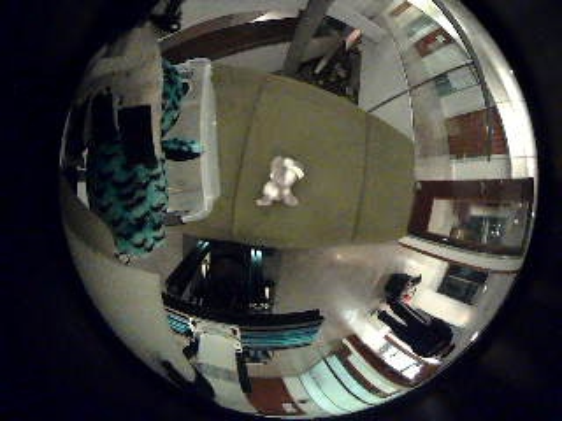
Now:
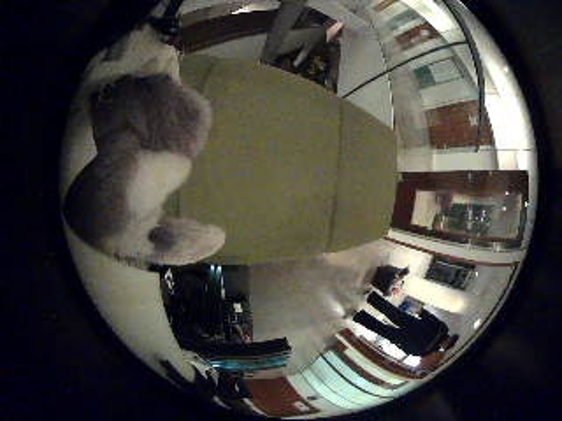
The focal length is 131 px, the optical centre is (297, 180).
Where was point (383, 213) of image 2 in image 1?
[401, 215]
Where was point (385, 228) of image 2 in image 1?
[403, 231]
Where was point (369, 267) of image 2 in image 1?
[384, 273]
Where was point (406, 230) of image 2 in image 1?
[423, 238]
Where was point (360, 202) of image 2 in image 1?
[381, 203]
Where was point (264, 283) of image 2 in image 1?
[286, 277]
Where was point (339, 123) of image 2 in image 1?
[365, 135]
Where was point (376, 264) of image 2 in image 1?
[391, 270]
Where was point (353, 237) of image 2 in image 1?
[374, 234]
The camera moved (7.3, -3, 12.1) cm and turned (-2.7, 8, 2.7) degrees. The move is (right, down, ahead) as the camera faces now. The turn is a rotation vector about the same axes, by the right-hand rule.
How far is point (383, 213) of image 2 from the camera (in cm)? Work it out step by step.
Match in image 1: (401, 215)
Lens distortion: too large to triangulate
Estimated depth ≈ 72.1 cm
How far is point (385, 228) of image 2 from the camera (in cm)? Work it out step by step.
Match in image 1: (403, 231)
Lens distortion: too large to triangulate
Estimated depth ≈ 74.8 cm
